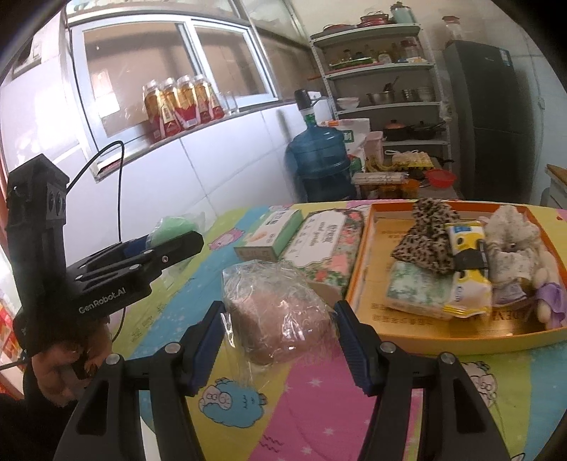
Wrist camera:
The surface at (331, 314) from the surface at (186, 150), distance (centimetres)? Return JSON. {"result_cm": 59.3}
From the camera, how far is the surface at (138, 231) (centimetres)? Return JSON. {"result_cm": 42.1}
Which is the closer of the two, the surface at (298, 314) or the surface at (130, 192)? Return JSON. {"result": "surface at (298, 314)"}
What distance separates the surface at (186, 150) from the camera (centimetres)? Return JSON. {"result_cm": 52.0}
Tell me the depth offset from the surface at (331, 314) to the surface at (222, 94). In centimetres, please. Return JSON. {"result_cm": 51.4}
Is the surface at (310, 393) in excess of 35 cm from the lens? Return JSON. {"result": false}
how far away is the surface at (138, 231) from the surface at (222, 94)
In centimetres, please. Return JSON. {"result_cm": 55.9}
